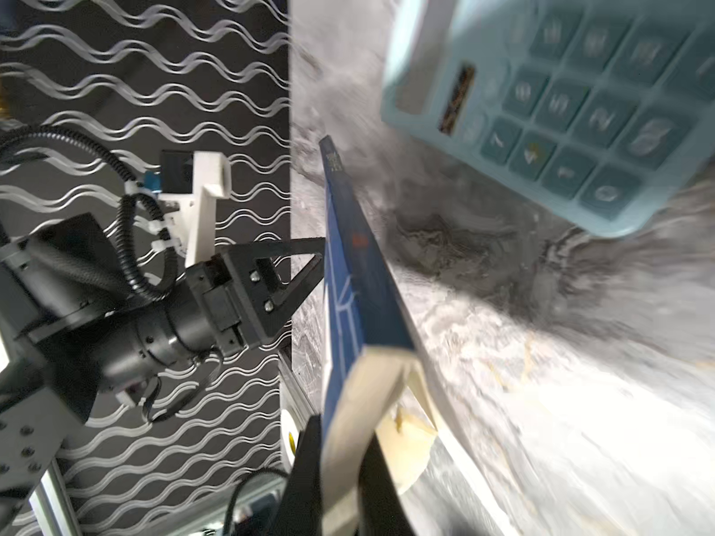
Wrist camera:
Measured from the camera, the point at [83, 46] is 337 mm away.
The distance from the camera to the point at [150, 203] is 196 mm.
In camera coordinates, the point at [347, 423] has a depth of 62 mm.
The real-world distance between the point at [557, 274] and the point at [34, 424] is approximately 323 mm.
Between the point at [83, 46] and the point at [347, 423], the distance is 509 mm.
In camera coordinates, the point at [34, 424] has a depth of 180 mm.
